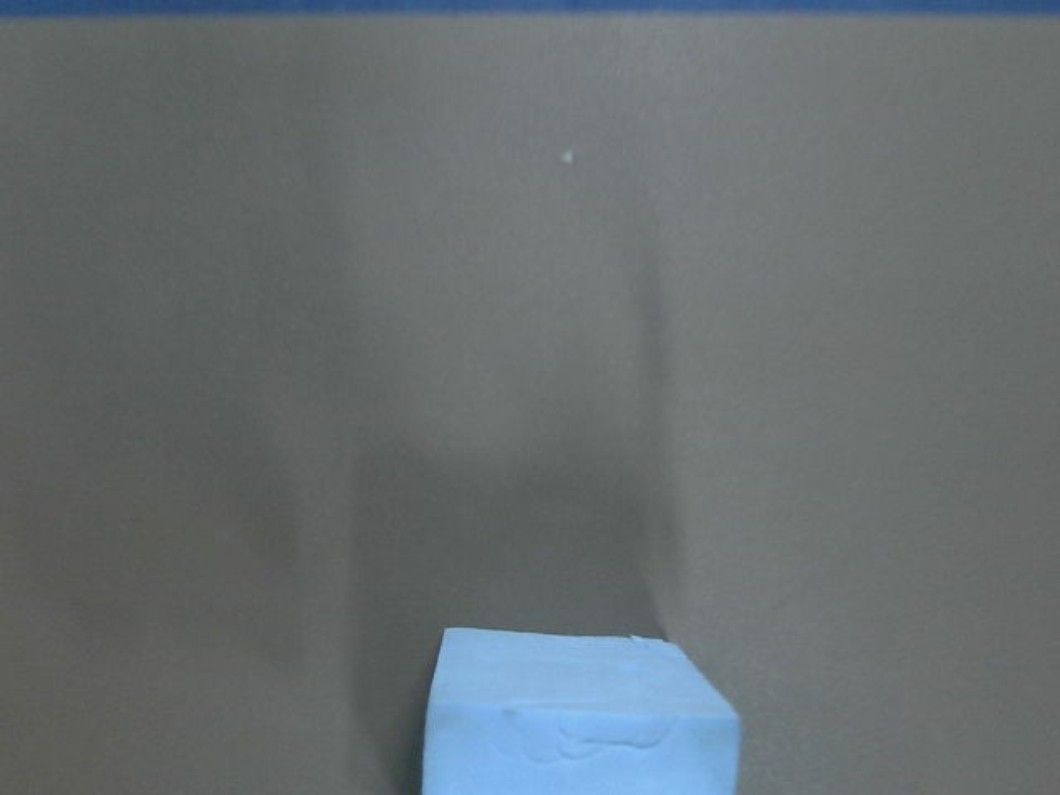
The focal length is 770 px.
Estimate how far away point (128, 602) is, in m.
0.203
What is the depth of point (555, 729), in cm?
14.8
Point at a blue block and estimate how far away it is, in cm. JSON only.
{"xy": [532, 713], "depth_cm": 14.8}
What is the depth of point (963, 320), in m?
0.218
